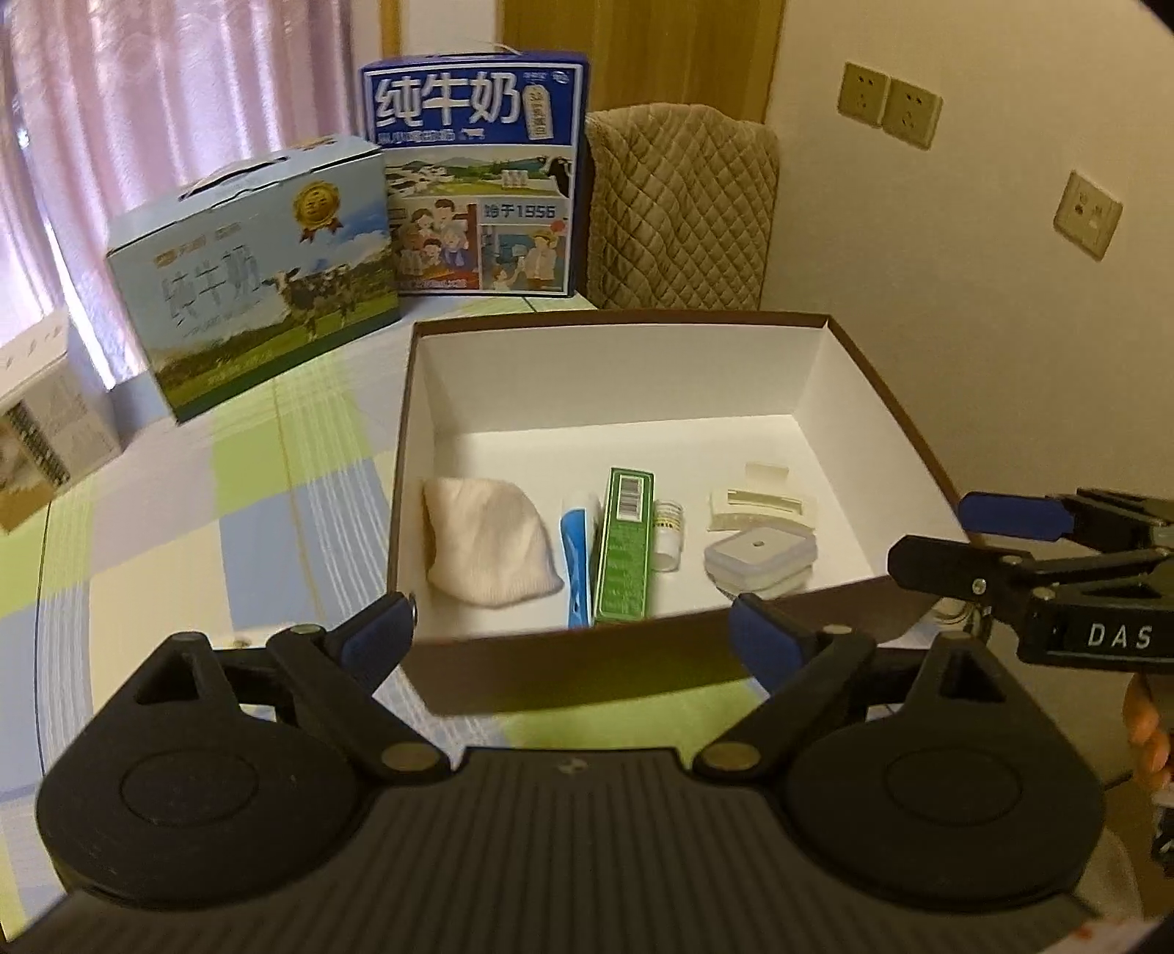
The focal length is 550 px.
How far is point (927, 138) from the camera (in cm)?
55.8
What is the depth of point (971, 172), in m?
0.527
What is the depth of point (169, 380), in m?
0.417
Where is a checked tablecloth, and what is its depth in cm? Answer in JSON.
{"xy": [219, 529], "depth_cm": 38.2}
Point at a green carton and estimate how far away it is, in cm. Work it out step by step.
Pixel: (624, 547)
Edges: (596, 545), (651, 547)
Size in pixels = √((651 − 596)² + (547 − 545)²) = 55 px
True size ≈ 3.4 cm
Depth = focal length × true size ÷ size in pixels = 550 × 3.4 ÷ 55 = 34.0 cm
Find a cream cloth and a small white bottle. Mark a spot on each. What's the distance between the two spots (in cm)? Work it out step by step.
Cream cloth: pixel (487, 539), depth ≈ 35.1 cm
Small white bottle: pixel (668, 535), depth ≈ 37.9 cm
Difference across the image ≈ 12.2 cm
Depth difference = 37.9 − 35.1 = 2.8 cm
Straight-line distance = √(difference across the image² + depth difference²) = √(12.2² + 2.8²) = 12.5 cm
